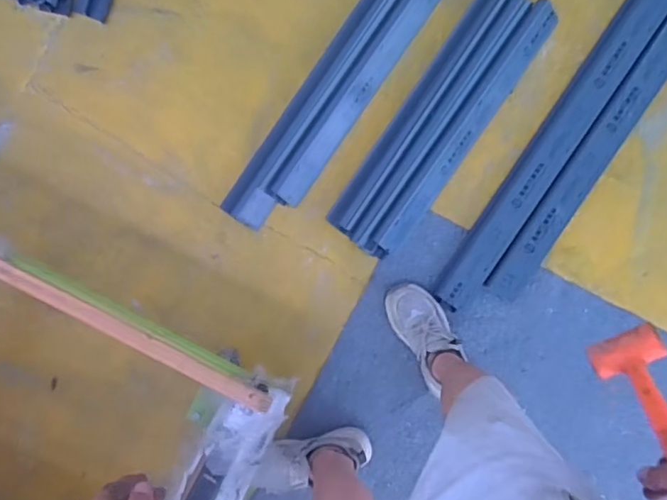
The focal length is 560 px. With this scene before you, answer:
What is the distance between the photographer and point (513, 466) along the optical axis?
1.734 ft

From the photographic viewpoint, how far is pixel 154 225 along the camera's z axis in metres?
1.226

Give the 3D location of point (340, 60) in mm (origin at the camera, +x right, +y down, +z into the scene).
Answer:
(13, -395, 1213)

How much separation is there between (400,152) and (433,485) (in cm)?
79.6

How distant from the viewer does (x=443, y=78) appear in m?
1.235

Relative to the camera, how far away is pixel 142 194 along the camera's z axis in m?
1.221

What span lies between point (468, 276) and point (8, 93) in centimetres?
106.1

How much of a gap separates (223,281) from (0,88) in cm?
62.2

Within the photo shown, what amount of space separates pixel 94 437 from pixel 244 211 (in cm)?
62.3

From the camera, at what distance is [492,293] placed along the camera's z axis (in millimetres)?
1274

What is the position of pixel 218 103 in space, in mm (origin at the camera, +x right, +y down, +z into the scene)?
(-255, -322, 1252)

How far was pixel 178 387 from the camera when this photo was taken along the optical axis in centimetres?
122.0

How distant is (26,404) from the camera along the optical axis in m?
1.196

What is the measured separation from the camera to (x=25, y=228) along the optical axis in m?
1.183

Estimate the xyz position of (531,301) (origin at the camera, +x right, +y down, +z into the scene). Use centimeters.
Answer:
(43.4, 11.5, 128.2)

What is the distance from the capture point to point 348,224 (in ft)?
4.088

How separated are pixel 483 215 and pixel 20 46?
1.052 meters

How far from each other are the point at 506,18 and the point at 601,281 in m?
0.592
